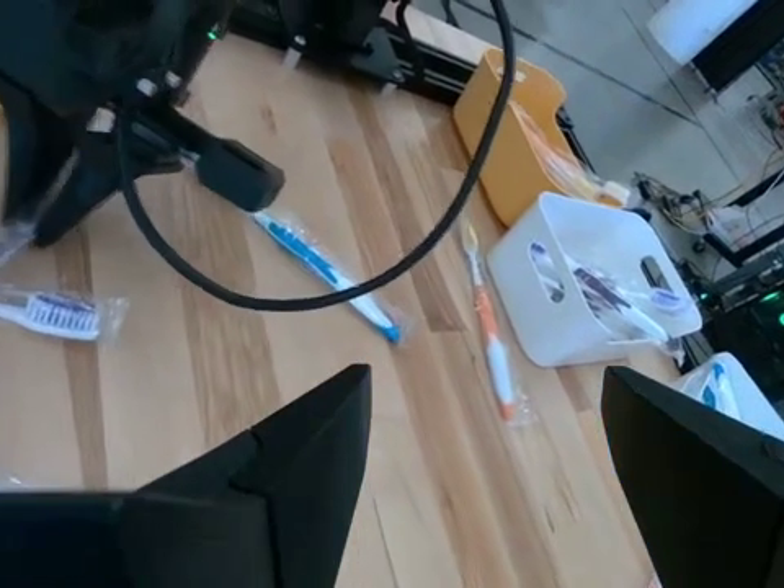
Trimming the picture from its left side, which would disappear sooner: the orange-and-white toothbrush seen at (497, 356) or the blue-and-white toothbrush seen at (283, 234)?
the blue-and-white toothbrush
If you stood behind the lens, would the orange-and-white toothbrush seen at (497, 356) be on your right compared to the white toothbrush seen at (54, 316)?
yes
Compared with the orange-and-white toothbrush seen at (497, 356), does the white toothbrush seen at (54, 316) need the focus ring turned more toward infinity?
no
Trimming the image from the bottom edge upward, which of the orange-and-white toothbrush seen at (497, 356) or the blue-and-white toothbrush seen at (283, 234) stays visible longer?
the blue-and-white toothbrush
Which piece, left or right, would the blue-and-white toothbrush seen at (283, 234) land in if the picture were sliced top to bottom at a point between the white toothbrush seen at (54, 316) and the blue-and-white toothbrush seen at (283, 234)?
right
Suppose a depth-based mist overlay is applied to the picture. Which of the white toothbrush seen at (54, 316) or the blue-and-white toothbrush seen at (283, 234) would be hidden more by the mist?
the blue-and-white toothbrush
